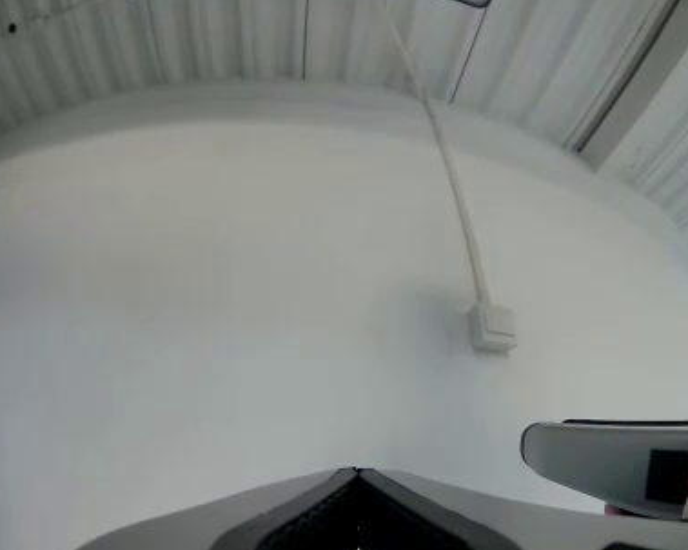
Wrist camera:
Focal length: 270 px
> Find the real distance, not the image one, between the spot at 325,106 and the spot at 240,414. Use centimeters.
about 110.0 centimeters
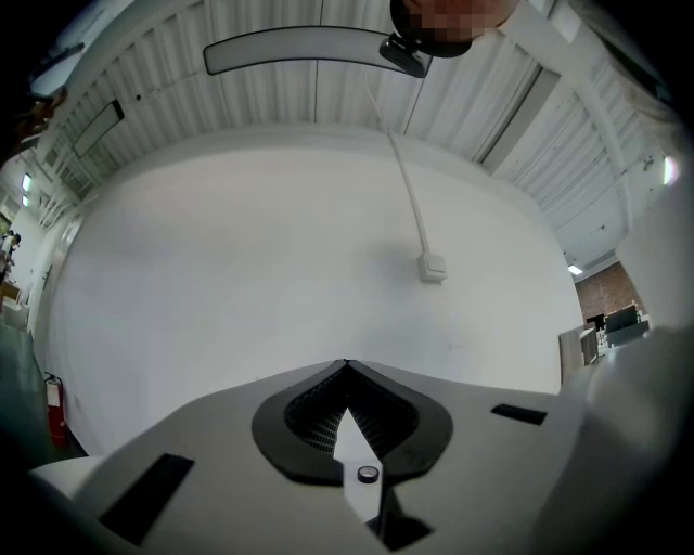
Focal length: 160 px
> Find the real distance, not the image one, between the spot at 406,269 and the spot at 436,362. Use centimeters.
about 30.4 centimeters
